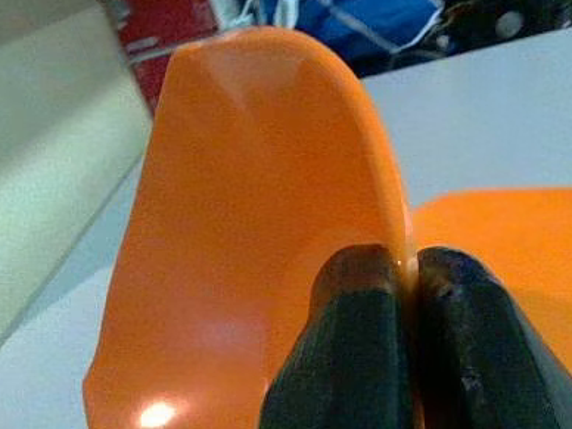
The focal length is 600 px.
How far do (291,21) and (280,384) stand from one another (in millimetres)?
856

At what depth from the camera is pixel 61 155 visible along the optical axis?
68.4 centimetres

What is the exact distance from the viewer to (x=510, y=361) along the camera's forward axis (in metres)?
0.062

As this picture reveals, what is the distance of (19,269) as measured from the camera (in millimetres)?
570

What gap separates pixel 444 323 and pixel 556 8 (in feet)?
3.233

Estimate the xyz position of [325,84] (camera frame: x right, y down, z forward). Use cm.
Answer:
(0.8, -2.6, 11.8)

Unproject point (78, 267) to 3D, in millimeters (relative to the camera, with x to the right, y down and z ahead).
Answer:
(-182, 47, 556)

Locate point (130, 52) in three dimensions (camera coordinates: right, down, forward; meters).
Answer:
(-0.223, -0.236, 0.902)

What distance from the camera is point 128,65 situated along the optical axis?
906mm

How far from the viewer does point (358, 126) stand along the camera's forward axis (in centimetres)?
10.5

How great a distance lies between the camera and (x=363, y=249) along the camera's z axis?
0.091 meters

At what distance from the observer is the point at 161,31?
0.884 metres

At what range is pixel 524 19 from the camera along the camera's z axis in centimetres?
103.0

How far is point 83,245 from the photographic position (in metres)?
0.597

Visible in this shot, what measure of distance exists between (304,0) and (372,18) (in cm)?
10.3

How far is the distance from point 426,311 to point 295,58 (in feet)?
0.222

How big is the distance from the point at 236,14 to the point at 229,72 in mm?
829
